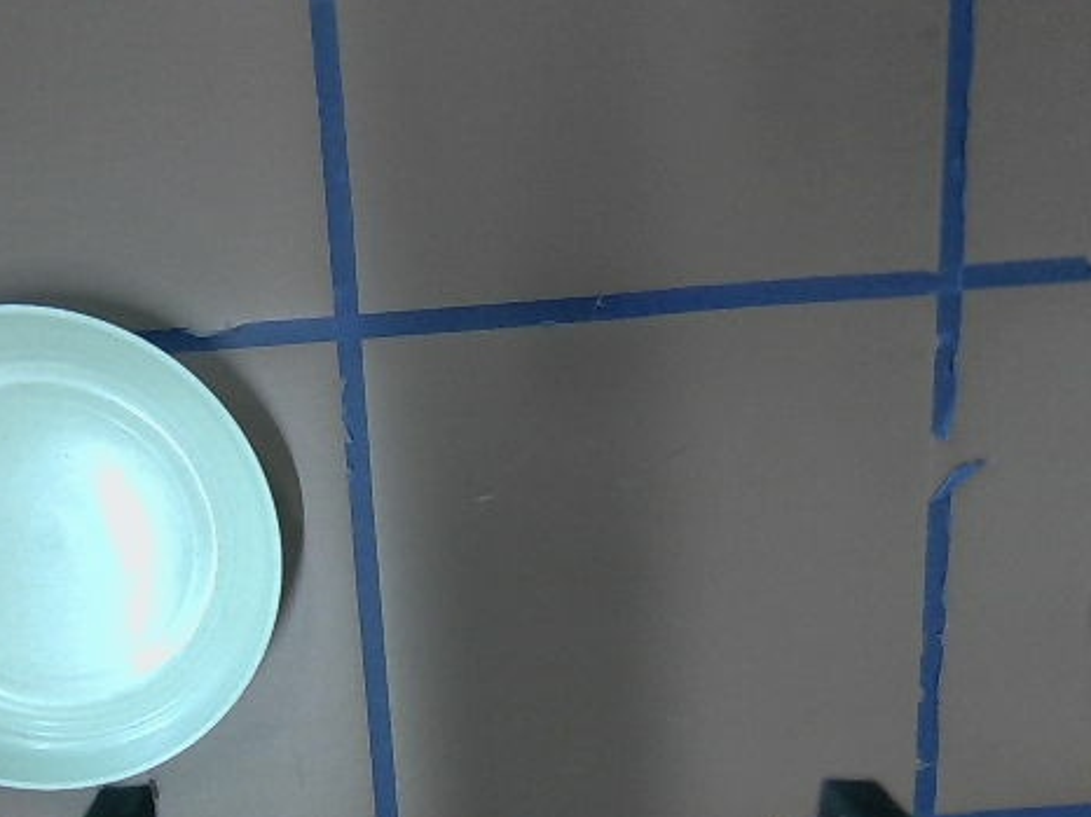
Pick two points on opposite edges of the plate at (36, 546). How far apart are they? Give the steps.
Physical span ≈ 19.6 cm
Edges: (31, 307), (31, 787)
Apparent span = 787 - 307 = 480 px
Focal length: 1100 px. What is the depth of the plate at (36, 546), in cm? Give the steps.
Depth = focal length · physical span / apparent span = 1100 · 19.6 / 480 = 44.9 cm
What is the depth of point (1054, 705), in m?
0.474
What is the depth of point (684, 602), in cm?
46.1
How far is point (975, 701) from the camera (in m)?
0.473
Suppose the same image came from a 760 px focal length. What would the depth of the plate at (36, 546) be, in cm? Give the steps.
Depth = focal length · physical span / apparent span = 760 · 19.6 / 480 = 31.0 cm
